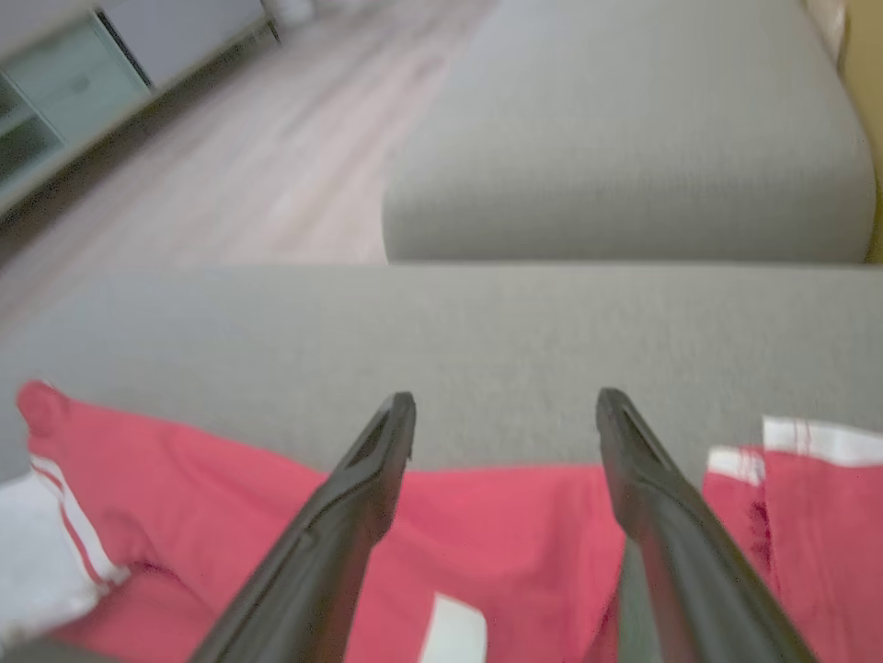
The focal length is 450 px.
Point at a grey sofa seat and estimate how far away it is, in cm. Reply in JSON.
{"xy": [638, 134], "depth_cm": 48.3}
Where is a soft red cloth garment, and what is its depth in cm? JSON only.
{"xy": [503, 541], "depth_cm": 19.9}
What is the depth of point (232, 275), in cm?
46.2
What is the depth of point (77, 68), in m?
1.624
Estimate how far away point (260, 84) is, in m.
2.113
